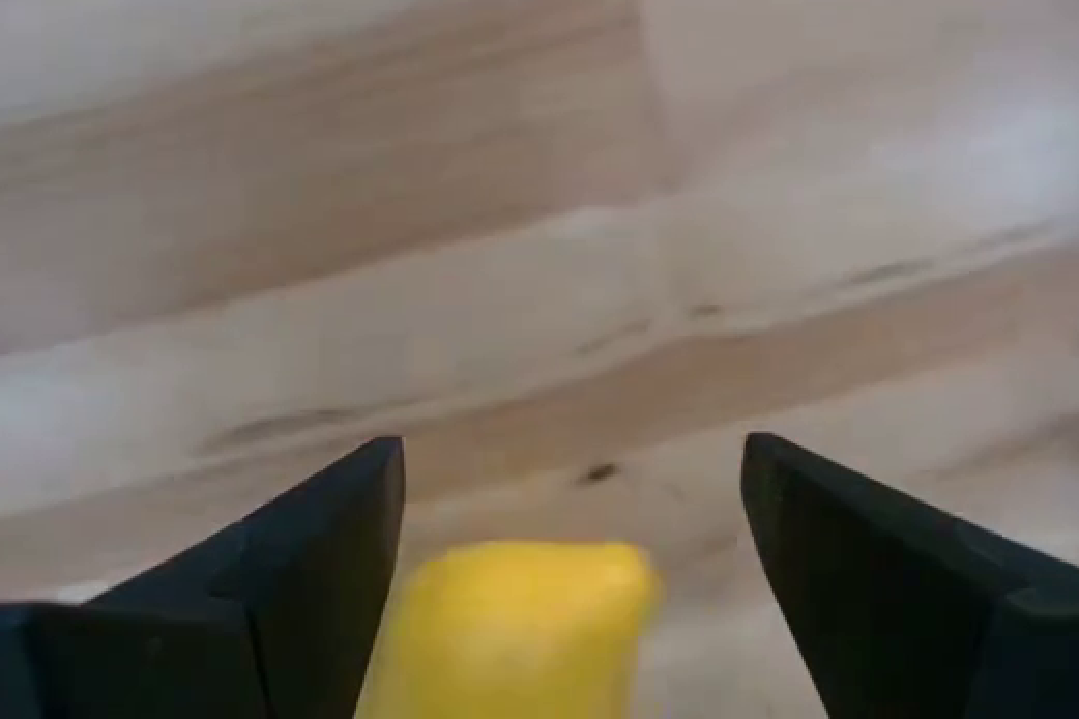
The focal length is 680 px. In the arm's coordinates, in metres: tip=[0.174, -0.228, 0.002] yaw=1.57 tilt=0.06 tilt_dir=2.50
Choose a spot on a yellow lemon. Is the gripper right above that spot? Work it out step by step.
Yellow lemon: pixel (510, 626)
Going straight down, the gripper lands at: (573, 427)
Offset right in the picture ≈ -0.012 m
Offset up in the picture ≈ -0.039 m
Picture right, in the arm's axes = (cos(yaw), sin(yaw)) = (cos(1.57), sin(1.57)) = (0.001, 1.000)
Picture up, in the arm's axes = (-sin(yaw), cos(yaw)) = (-1.000, 0.001)
Move = offset right × picture right + offset up × picture up = -0.012 × (0.001, 1.000) + (-0.039) × (-1.000, 0.001) = (0.039, -0.012) m
Target = tip + move = (0.174, -0.228) + (0.039, -0.012) = (0.213, -0.240) m
Length of the move = √(0.039² + (-0.012)²) = 0.041 m
Lined up (within 0.02 m)? 0.041 ≥ 0.02, so no
